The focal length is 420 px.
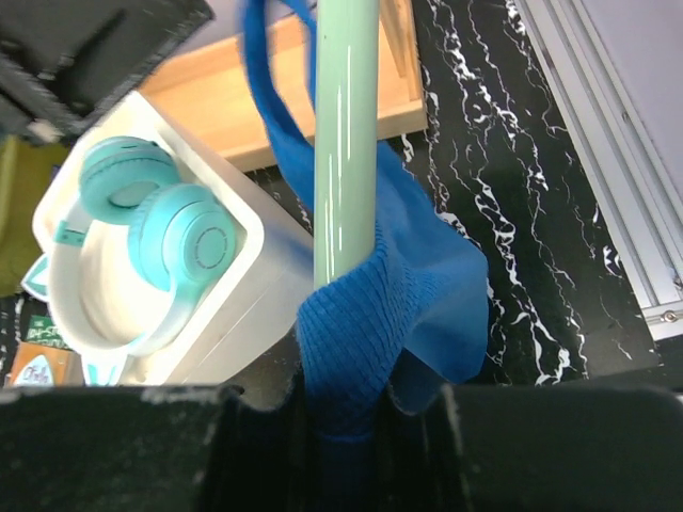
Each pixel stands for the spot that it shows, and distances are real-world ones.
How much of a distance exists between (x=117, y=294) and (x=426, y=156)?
43.1cm

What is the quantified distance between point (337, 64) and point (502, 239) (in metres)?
0.487

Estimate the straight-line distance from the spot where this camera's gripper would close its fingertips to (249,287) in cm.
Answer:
20.6

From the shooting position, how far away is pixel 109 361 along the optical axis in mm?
339

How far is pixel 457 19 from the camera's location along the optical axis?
641mm

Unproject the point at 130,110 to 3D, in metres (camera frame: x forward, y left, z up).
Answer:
(0.420, 0.218, 0.152)

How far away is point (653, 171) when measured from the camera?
51.3 cm

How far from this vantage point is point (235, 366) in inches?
16.50

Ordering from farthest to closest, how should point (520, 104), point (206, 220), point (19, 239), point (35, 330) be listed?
point (35, 330) > point (19, 239) > point (520, 104) > point (206, 220)

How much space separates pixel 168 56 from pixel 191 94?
0.662 m

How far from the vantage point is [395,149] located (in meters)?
0.618

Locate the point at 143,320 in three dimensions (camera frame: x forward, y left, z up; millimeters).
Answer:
(380, 185, -55)

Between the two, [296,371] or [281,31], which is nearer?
[296,371]

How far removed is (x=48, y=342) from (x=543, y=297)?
74.5 centimetres

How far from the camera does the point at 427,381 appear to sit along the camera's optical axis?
8.3 centimetres

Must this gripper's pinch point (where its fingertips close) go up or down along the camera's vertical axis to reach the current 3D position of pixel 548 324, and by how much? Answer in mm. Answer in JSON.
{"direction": "down", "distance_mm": 57}

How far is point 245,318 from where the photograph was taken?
37.1 centimetres

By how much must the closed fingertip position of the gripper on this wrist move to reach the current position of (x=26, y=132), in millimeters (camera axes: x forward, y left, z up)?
(33, 139, 76)

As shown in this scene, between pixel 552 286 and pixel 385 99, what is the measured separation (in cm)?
36.1

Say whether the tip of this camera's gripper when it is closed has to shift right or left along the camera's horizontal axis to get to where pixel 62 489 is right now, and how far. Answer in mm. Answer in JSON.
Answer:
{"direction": "left", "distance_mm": 18}

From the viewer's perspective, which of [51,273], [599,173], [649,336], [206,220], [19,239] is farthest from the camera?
[19,239]

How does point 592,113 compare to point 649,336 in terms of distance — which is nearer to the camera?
point 649,336

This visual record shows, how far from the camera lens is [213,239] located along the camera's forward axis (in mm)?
327

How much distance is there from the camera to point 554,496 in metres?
0.029

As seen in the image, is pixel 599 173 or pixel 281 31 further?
pixel 281 31

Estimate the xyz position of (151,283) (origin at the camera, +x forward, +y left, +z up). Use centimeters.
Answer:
(32.6, 15.3, -1.8)

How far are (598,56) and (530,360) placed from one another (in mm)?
431
